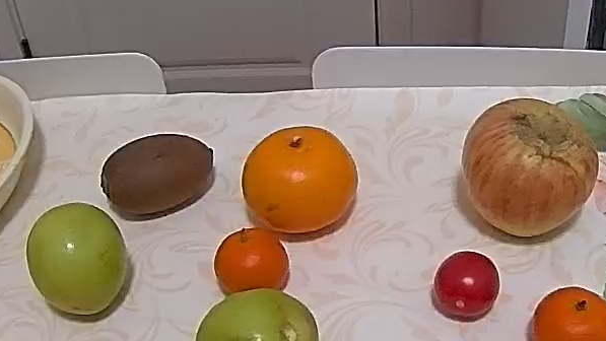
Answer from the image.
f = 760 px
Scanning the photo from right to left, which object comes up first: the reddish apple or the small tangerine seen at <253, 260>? The reddish apple.
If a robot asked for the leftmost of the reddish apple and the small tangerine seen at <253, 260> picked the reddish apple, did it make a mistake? Yes.
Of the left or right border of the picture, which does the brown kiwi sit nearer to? Left.
